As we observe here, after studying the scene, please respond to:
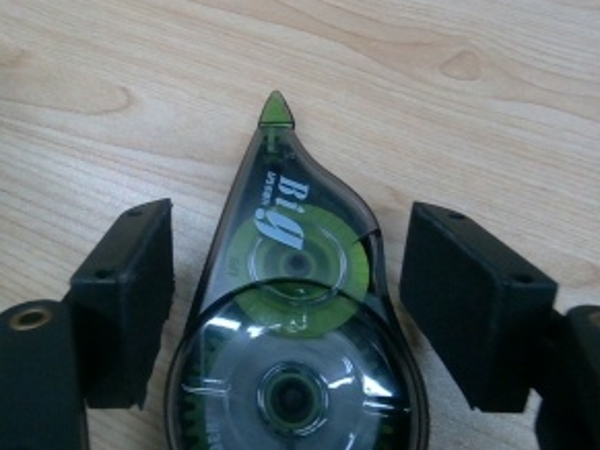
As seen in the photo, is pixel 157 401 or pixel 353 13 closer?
pixel 157 401

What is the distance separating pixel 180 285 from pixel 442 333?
0.055m

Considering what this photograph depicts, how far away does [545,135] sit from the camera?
0.140 metres

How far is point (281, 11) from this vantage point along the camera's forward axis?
0.155 m

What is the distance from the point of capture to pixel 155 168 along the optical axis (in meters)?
0.120

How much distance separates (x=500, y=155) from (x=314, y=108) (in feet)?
0.178

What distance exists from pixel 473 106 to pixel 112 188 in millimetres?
109

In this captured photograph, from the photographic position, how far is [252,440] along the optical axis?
8.1cm

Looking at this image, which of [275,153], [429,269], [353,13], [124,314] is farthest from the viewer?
[353,13]

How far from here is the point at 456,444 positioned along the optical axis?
9.7 centimetres

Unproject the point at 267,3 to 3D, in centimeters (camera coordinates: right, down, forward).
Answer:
(-1.2, -7.9, 15.7)

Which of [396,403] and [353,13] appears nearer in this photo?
[396,403]

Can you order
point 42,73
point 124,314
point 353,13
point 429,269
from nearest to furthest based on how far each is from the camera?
point 124,314, point 429,269, point 42,73, point 353,13

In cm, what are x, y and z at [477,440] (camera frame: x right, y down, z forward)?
(3.6, 4.4, 9.8)

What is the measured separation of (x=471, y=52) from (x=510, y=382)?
116mm

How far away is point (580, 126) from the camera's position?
5.62 inches

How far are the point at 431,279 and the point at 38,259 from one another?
0.091 meters

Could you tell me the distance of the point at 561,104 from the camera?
0.480 feet

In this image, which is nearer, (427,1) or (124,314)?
(124,314)

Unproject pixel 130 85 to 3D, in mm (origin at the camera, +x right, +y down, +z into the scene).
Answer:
(-53, -43, 133)

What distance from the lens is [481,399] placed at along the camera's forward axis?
75 millimetres

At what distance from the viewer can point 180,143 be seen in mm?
125

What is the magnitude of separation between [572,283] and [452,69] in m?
0.074
